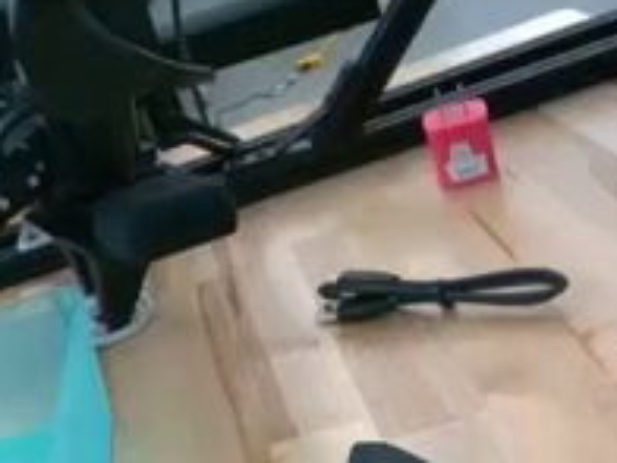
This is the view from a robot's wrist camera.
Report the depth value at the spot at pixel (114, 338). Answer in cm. ~60.4 cm
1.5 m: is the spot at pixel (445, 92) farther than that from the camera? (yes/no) no
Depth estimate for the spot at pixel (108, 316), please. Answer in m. ~0.563 m
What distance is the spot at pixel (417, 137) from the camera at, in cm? ~76.0 cm
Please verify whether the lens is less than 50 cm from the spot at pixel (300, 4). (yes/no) no
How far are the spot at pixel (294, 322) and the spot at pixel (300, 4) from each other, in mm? ~534 mm
